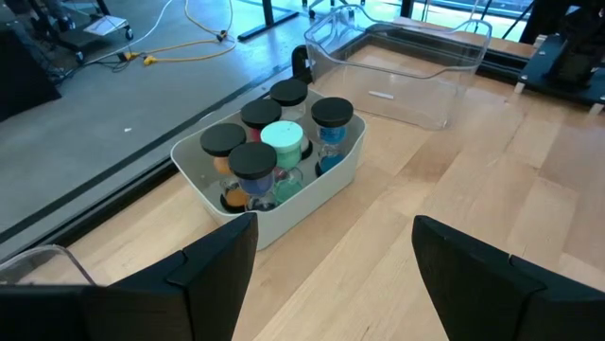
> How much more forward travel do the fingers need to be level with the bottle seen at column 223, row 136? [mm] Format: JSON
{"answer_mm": 212}
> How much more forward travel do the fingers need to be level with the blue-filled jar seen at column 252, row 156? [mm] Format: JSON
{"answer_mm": 184}
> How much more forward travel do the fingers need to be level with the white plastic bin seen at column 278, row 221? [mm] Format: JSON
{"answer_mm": 188}
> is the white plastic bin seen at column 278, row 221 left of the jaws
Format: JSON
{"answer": true}
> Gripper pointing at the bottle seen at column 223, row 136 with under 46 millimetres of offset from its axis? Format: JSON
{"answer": false}
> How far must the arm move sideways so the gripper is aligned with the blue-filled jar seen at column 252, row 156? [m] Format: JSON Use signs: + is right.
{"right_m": -0.061}
